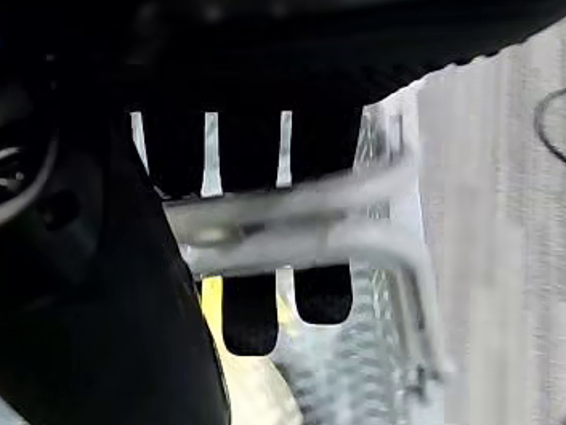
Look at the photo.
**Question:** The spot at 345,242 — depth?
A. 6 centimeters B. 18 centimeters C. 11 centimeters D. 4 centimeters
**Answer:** C

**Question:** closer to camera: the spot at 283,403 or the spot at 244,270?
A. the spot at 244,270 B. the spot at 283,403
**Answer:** A

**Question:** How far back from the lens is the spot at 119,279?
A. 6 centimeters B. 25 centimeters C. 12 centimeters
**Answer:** A

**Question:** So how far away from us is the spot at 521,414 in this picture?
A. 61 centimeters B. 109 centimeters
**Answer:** A

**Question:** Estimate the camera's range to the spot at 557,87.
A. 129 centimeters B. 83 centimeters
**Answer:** B

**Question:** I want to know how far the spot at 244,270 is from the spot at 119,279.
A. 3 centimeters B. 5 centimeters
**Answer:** B

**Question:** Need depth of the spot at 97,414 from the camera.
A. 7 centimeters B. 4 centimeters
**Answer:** A

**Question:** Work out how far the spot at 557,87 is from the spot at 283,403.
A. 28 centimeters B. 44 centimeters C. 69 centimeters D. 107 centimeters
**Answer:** C

